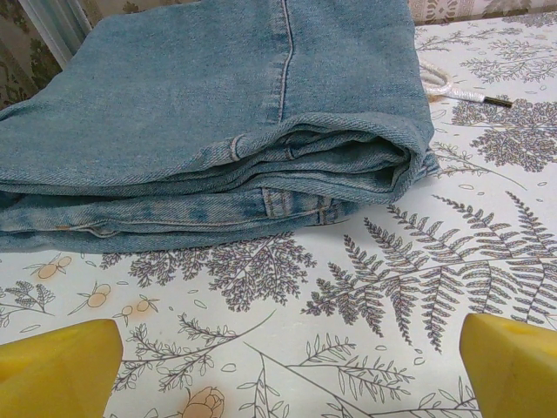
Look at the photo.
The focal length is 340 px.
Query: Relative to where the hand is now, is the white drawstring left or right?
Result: For the white drawstring, it's right.
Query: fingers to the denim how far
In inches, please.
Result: roughly 6.9 in
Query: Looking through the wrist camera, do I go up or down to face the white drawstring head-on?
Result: It's up.
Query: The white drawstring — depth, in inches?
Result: The depth is 10.7 in.
